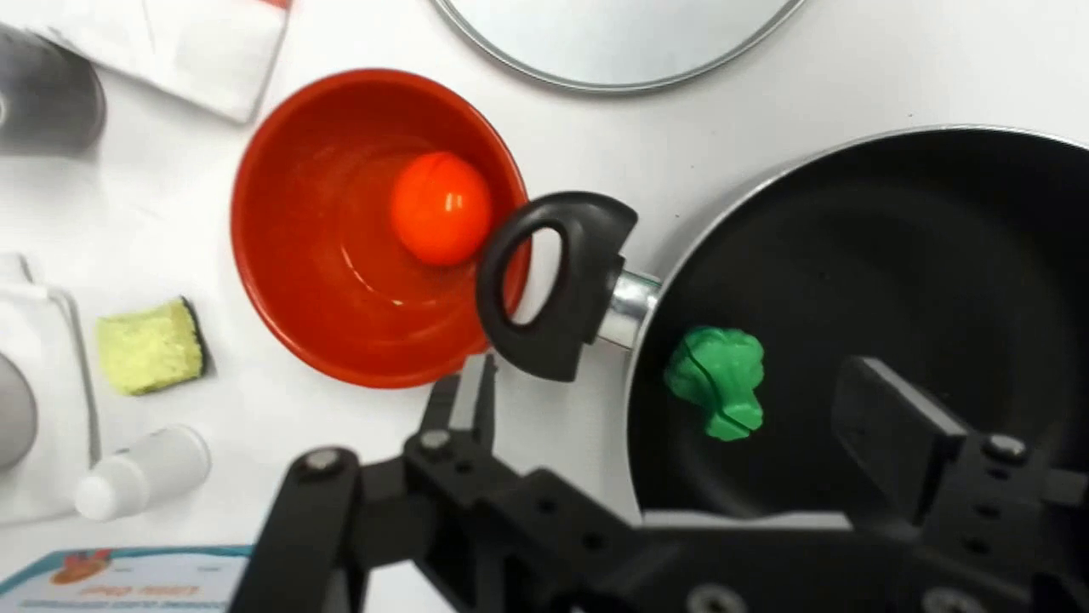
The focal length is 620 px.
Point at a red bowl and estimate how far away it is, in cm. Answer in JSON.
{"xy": [316, 254], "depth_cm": 37.0}
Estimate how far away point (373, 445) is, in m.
0.40
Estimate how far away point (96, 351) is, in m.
0.42
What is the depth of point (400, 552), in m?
0.11
